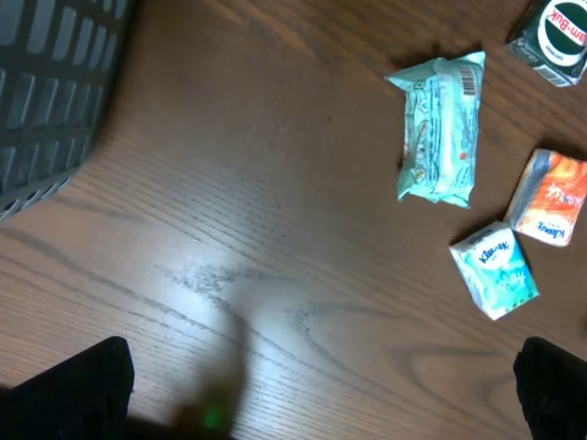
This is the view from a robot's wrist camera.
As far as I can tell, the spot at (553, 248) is 35.9 cm from the camera.
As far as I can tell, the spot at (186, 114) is 33.1 cm from the camera.
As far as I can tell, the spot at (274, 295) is 36.7 cm from the camera.
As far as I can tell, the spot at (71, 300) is 36.6 cm from the camera.
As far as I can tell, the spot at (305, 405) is 39.2 cm from the camera.
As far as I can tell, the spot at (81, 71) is 24.0 cm from the camera.
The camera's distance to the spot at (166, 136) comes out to 33.5 cm.
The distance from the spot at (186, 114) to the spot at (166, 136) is 2.4 cm.
